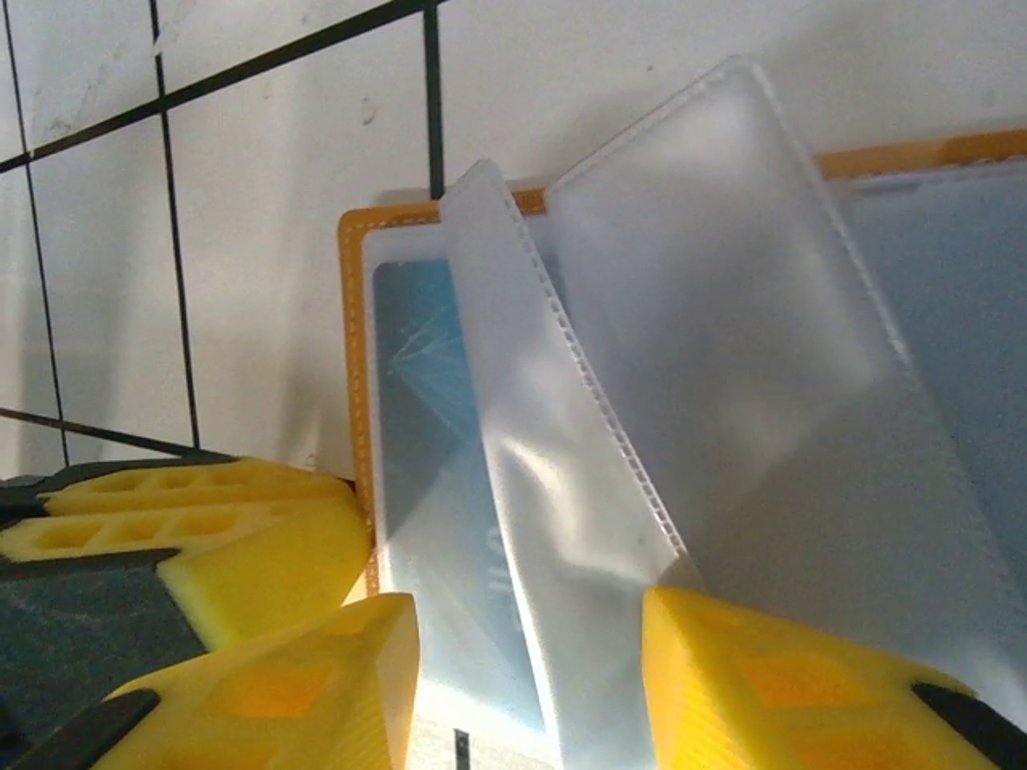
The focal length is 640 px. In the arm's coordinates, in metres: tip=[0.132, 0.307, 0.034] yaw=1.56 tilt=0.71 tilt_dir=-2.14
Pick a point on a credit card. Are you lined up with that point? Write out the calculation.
Credit card: pixel (421, 464)
Where the gripper would land, going straight down: (564, 600)
Offset right in the image ≈ -0.032 m
Offset up in the image ≈ 0.019 m
Image right, in the arm's axes = (cos(yaw), sin(yaw)) = (cos(1.56), sin(1.56)) = (0.011, 1.000)
Image up, in the arm's axes = (-sin(yaw), cos(yaw)) = (-1.000, 0.011)
Move = offset right · image right + offset up · image up = -0.032 · (0.011, 1.000) + 0.019 · (-1.000, 0.011) = (-0.019, -0.032) m
Goal = tip + move = (0.132, 0.307) + (-0.019, -0.032) = (0.113, 0.275) m
Length of the move = √((-0.019)² + (-0.032)²) = 0.037 m
Lined up (within 0.02 m)? 0.037 ≥ 0.02, so no
